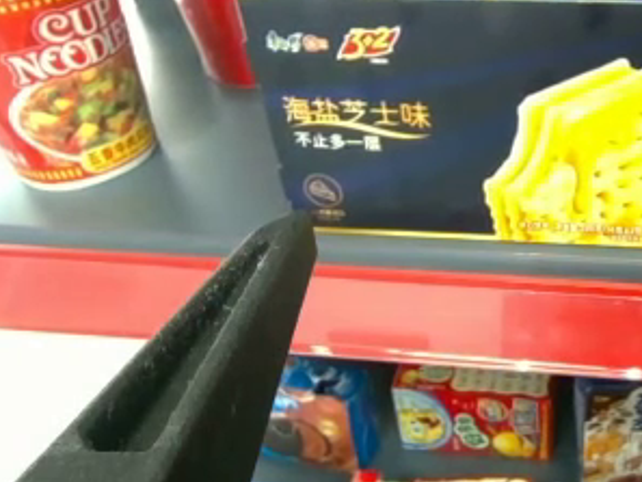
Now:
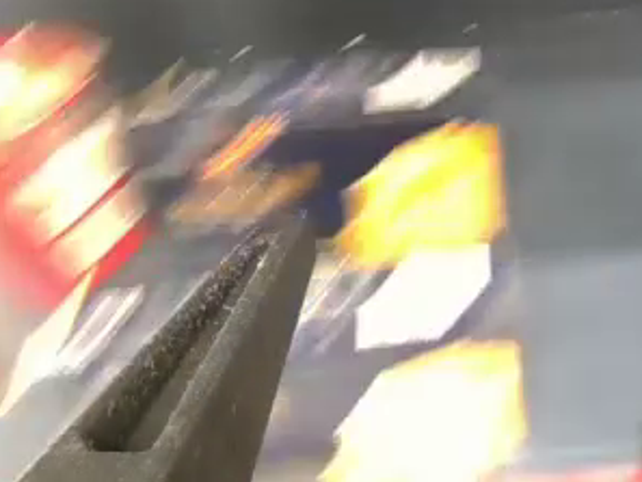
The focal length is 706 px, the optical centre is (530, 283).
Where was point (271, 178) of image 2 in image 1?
hidden
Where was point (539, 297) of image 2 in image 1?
out of view
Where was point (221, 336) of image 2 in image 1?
on the gripper
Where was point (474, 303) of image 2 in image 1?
hidden
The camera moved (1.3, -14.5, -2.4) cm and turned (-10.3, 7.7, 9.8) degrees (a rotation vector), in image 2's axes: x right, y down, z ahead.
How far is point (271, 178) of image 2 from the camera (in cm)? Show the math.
Same point in image 1: hidden, so can't triangulate
Estimated depth ≈ 40.5 cm
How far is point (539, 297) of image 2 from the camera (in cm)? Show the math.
Same point in image 1: out of view, so can't triangulate
Estimated depth ≈ 38.7 cm
